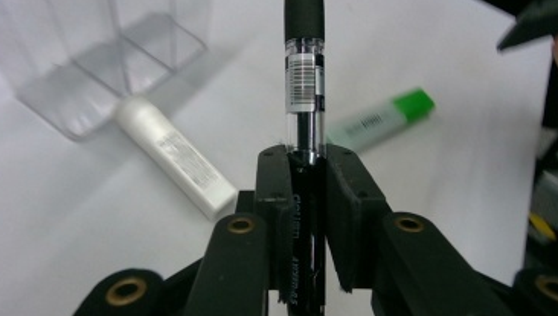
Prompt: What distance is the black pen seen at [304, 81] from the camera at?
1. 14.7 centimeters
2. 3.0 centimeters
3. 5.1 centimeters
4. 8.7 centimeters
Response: 4

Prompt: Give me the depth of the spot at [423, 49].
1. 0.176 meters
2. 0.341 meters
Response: 2

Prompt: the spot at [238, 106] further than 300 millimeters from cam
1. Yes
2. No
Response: 2

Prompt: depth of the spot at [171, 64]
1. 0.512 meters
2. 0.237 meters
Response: 2

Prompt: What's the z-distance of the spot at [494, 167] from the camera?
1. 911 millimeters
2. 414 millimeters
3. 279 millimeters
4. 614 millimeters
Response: 3

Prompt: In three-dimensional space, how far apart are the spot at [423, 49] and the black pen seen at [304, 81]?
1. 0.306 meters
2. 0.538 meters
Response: 1

